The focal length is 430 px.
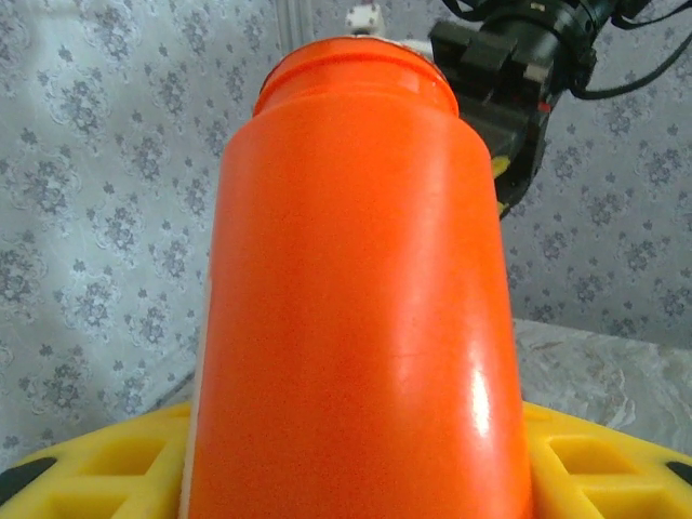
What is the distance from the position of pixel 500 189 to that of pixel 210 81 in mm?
458

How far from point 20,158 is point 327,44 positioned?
423 millimetres

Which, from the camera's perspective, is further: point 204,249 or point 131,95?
point 204,249

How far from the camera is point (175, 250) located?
1.785 ft

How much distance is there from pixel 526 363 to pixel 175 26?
23.98 inches

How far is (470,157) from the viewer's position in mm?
68

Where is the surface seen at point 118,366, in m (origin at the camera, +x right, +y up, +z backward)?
(-0.270, -0.123, -0.488)

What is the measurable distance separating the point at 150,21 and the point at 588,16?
452 millimetres

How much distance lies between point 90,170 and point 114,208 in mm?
46

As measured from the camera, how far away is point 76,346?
1.444 ft

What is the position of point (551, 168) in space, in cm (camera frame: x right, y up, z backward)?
(29.0, 13.3, -61.0)

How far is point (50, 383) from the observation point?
421 mm

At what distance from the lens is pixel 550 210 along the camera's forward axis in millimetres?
635

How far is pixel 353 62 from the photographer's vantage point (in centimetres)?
7.0

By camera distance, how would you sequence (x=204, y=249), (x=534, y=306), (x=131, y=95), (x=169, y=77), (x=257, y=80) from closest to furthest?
1. (x=131, y=95)
2. (x=169, y=77)
3. (x=204, y=249)
4. (x=257, y=80)
5. (x=534, y=306)

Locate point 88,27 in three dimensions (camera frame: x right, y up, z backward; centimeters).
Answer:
(-25.8, 22.8, -41.0)

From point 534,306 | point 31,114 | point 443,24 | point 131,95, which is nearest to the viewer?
point 443,24

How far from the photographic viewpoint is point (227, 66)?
0.58 meters

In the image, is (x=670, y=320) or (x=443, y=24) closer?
(x=443, y=24)

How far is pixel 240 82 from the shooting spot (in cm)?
60.9

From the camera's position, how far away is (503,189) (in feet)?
0.81

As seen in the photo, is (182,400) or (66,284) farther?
(182,400)

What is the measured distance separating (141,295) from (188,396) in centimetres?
14.8
